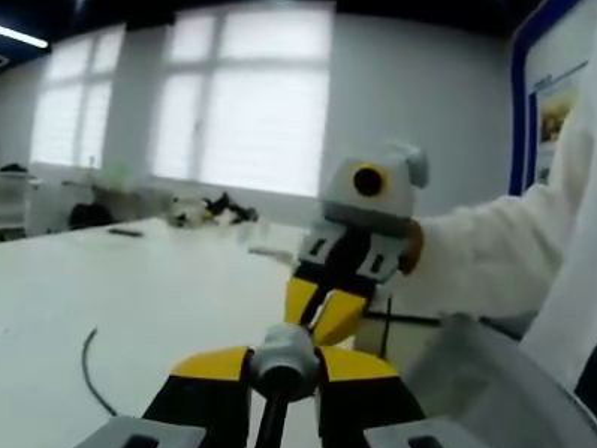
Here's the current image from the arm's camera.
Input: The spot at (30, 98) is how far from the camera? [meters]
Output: around 2.97 m
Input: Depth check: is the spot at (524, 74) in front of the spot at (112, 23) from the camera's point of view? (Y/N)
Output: Y
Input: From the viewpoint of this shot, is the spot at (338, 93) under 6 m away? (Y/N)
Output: Y
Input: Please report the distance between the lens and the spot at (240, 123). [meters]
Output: around 2.57 m
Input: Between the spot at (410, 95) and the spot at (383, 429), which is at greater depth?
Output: the spot at (410, 95)
